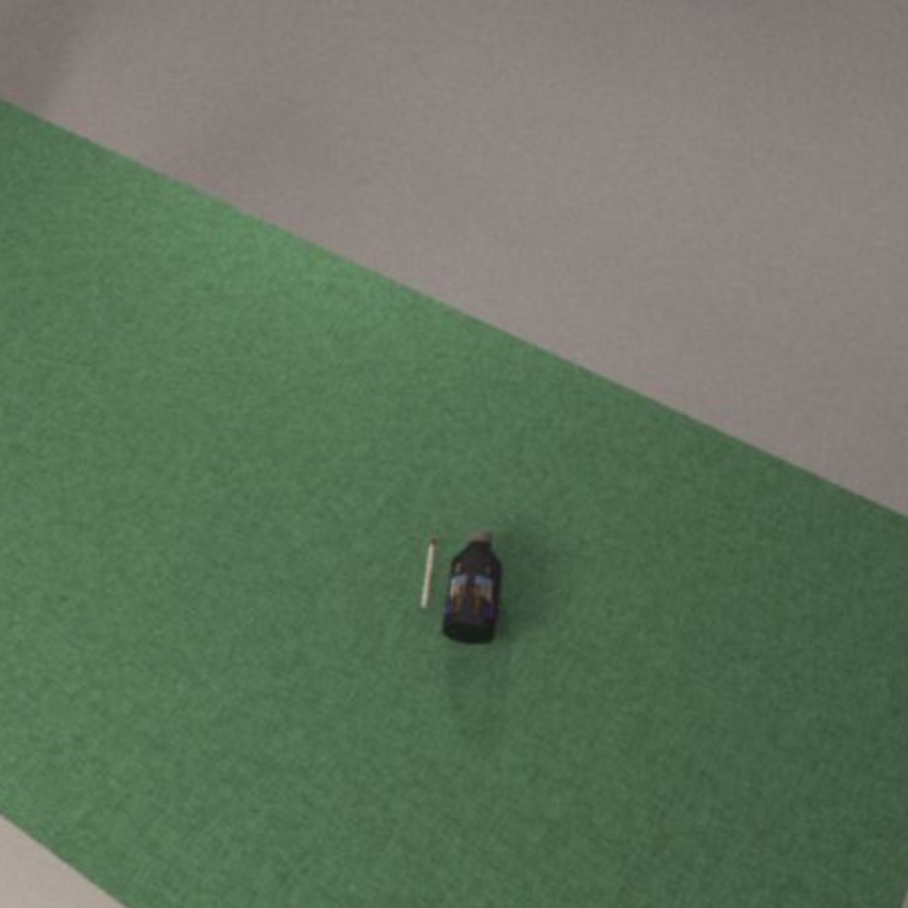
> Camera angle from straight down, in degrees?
33
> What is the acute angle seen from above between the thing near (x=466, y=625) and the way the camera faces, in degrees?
5
